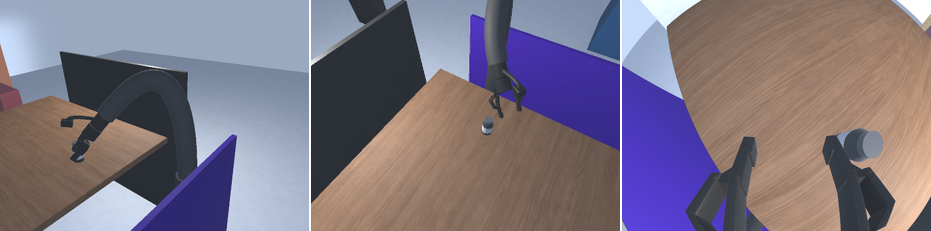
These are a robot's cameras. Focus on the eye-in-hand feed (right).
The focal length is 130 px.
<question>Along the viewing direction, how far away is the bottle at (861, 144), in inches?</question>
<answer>Approximately 4.4 inches</answer>
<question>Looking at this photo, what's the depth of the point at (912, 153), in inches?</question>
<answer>Approximately 6.7 inches</answer>
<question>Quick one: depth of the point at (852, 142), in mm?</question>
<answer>Approximately 128 millimeters</answer>
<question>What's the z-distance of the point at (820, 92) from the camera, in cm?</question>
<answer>Approximately 21.7 centimeters</answer>
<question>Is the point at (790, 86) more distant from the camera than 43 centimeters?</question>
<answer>No</answer>
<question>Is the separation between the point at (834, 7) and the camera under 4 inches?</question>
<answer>No</answer>
